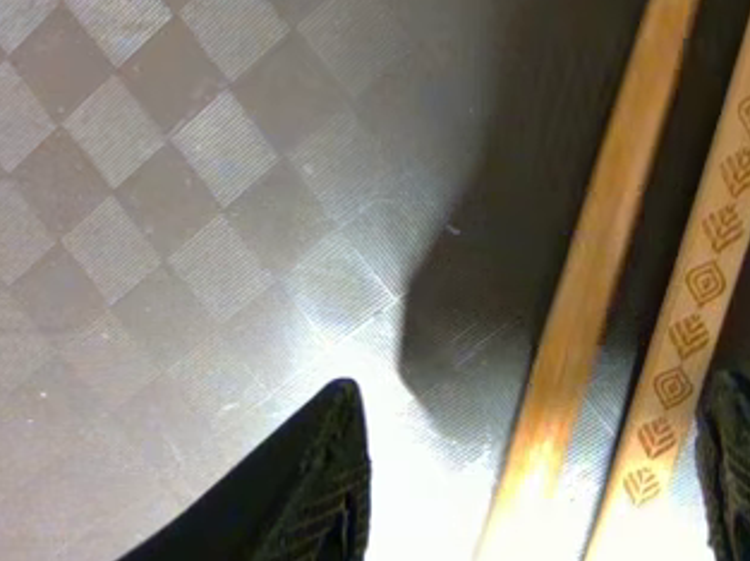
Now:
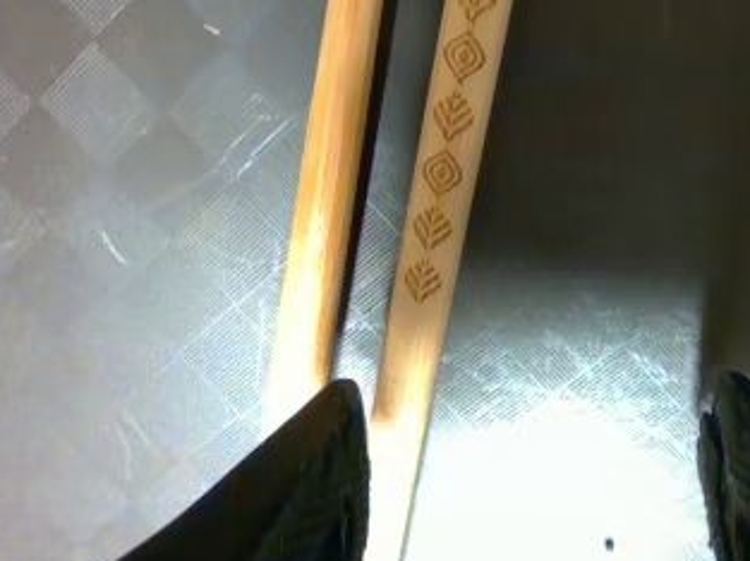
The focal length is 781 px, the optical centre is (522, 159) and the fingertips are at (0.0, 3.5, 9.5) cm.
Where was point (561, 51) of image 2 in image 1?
out of view
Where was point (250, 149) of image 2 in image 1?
[474, 341]
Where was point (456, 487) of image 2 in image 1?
out of view
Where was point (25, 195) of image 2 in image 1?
[253, 364]
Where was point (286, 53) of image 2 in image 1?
[521, 256]
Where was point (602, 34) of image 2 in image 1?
out of view
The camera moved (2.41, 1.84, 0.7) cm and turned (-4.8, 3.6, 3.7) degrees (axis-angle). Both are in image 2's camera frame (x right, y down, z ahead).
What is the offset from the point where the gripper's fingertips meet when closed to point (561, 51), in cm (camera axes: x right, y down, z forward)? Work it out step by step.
Same point in image 1: out of view, so can't triangulate
Depth by eye: about 9.7 cm
Right of the camera = (x - centre x) * depth / focal length = (561 - 522) * 9.7 / 781 = 0.5 cm
Down from the camera = (y - centre y) * depth / focal length = (51 - 159) * 9.7 / 781 = -1.3 cm
Offset = (right, down, depth) - fingertips = (0.5, -1.3, 9.7) - (0.0, 3.5, 9.5) = (0.5, -4.8, 0.2) cm
Between the fingers? no
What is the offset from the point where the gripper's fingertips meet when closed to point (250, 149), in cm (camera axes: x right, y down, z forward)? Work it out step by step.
Same point in image 1: (474, 341)
Lens distortion: small
Corrected for the turn = (474, 341) rotated by (4.8, -3.6, -3.7) degrees = (435, 278)
Disparity in x = 435 - 250 = 185 px
Pixels from centre = 435 - 522 = -87 px
Depth = (focal length * move right - pixels from centre * move ahead) / disparity = (781 * 2.41 - (-87) * 0.7) / 185 = (1882.21 - (-60.9)) / 185 = 1943.11 / 185 = 10.5 cm
Right of the camera = (x - centre x) * depth / focal length = (250 - 522) * 10.5 / 781 = -3.7 cm
Down from the camera = (y - centre y) * depth / focal length = (149 - 159) * 10.5 / 781 = -0.1 cm
Offset = (right, down, depth) - fingertips = (-3.7, -0.1, 10.5) - (0.0, 3.5, 9.5) = (-3.7, -3.6, 1.0) cm
Between the fingers? no
